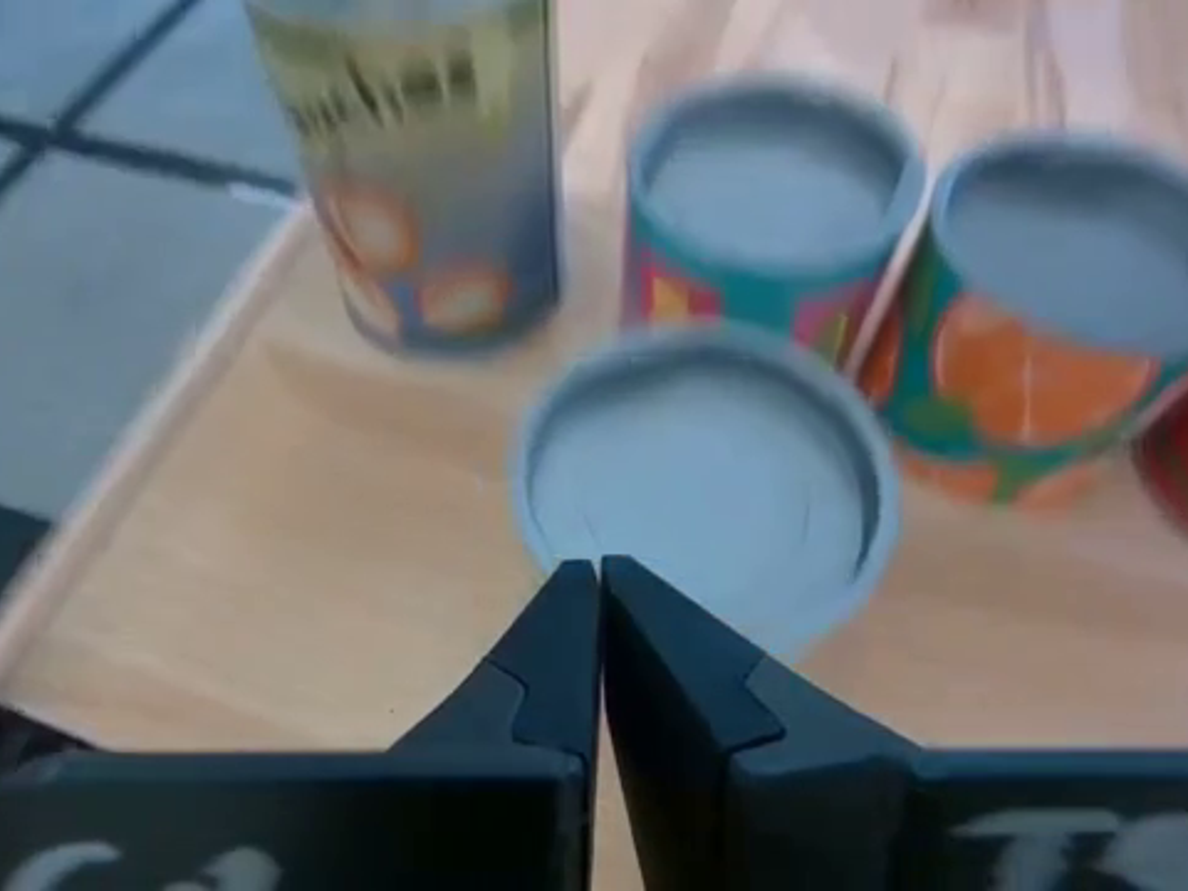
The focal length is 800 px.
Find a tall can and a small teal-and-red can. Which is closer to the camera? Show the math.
Tall can: pixel (409, 77), depth ≈ 15.0 cm
Small teal-and-red can: pixel (773, 162), depth ≈ 18.4 cm
Compare the depths: 15.0 < 18.4
Closer to the camera: tall can
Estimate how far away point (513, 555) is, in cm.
19.2
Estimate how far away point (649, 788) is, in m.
0.079
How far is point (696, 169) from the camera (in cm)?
18.4
